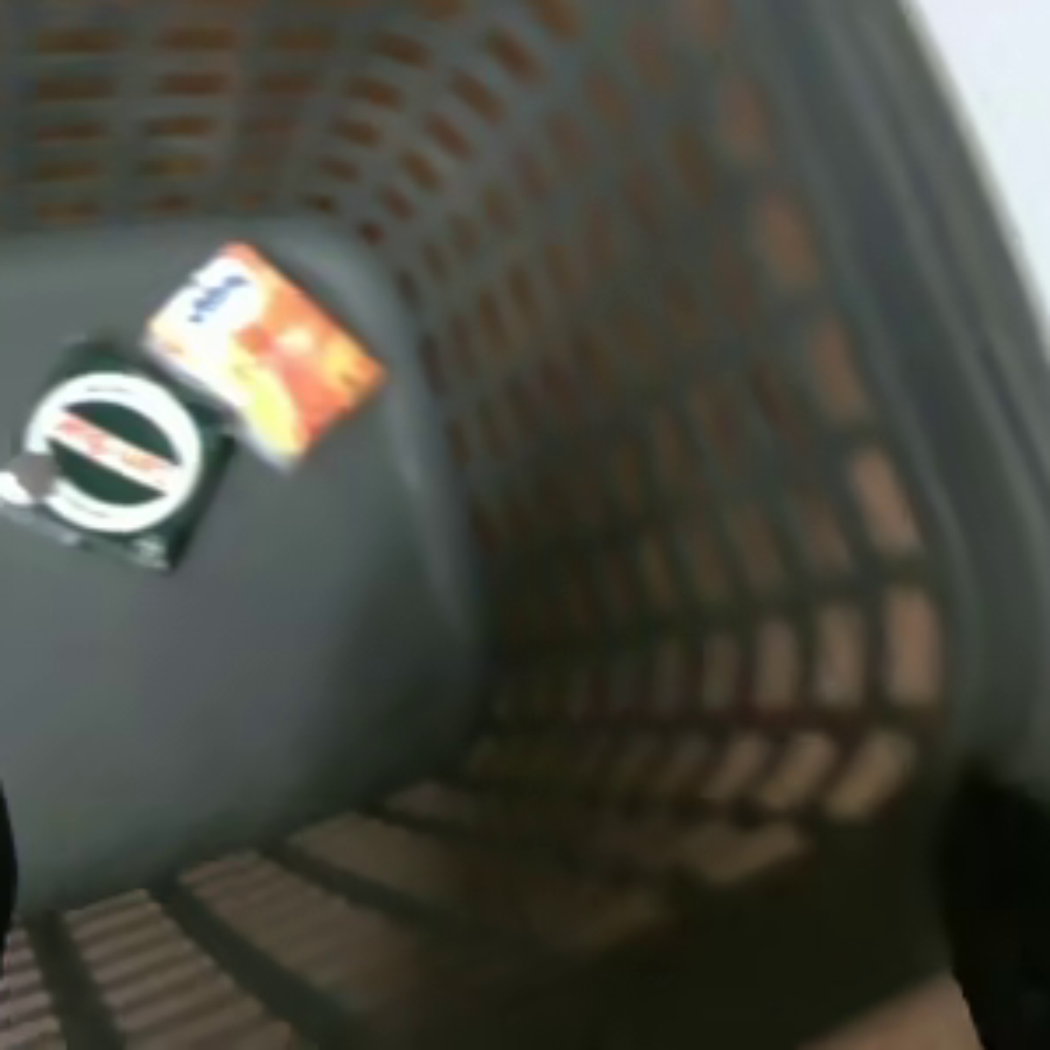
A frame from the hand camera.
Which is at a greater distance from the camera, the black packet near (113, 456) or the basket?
black packet
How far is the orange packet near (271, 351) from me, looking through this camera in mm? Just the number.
429
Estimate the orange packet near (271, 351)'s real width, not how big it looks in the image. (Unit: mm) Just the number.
77
